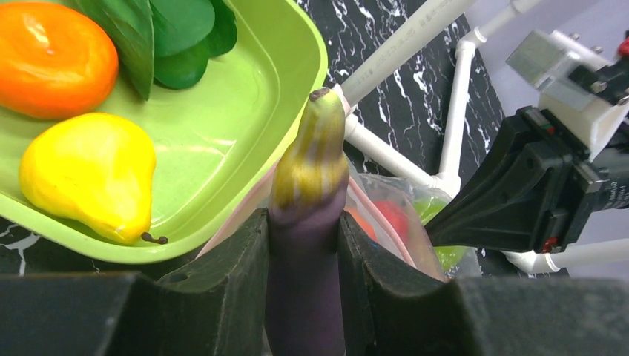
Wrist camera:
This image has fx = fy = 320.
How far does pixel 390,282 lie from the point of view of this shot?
7.1 cm
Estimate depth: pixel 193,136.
29.1 cm
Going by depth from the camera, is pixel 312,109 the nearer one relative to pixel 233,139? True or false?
true
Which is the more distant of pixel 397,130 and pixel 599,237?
pixel 599,237
